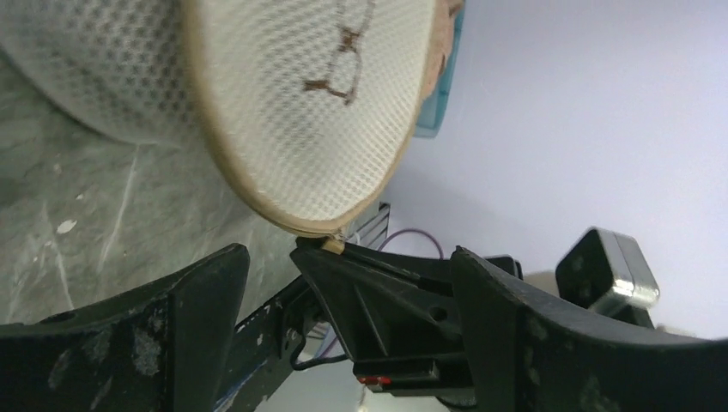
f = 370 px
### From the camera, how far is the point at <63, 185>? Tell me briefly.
From the lens, the point at <63, 185> is about 172 millimeters away.

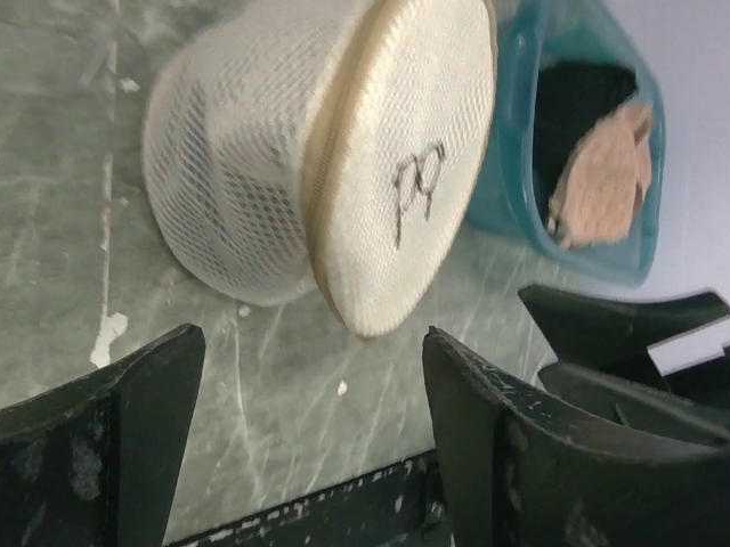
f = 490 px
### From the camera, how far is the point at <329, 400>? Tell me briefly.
From the lens, the point at <329, 400> is about 359 millimeters away.

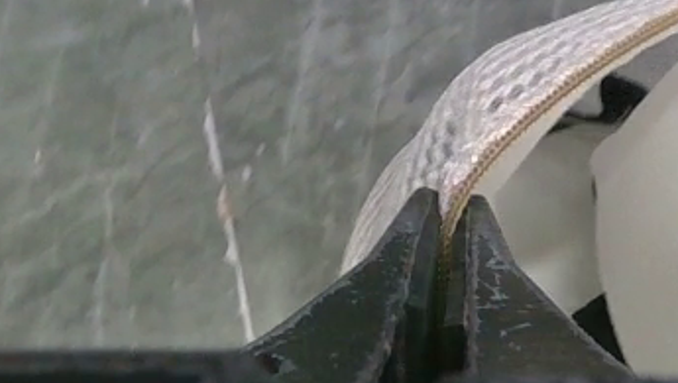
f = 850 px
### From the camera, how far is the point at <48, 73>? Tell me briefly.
From the lens, the point at <48, 73> is about 250 millimeters away.

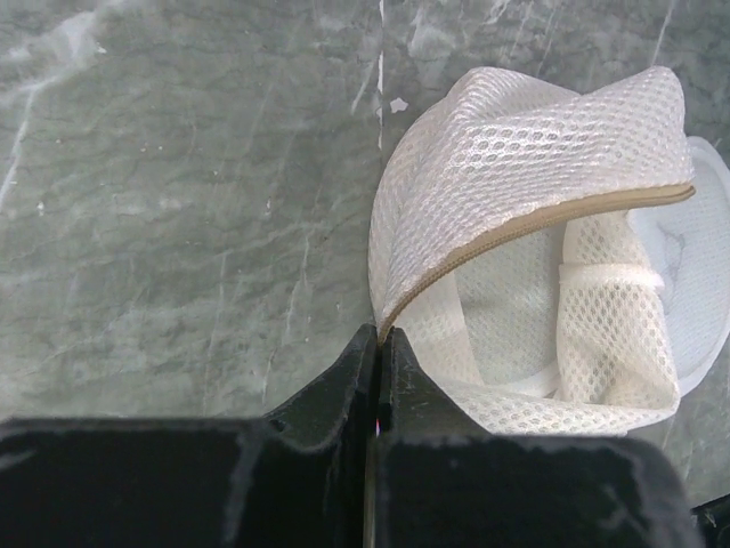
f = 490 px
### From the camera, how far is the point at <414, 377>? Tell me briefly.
From the lens, the point at <414, 377> is about 99 millimeters away.

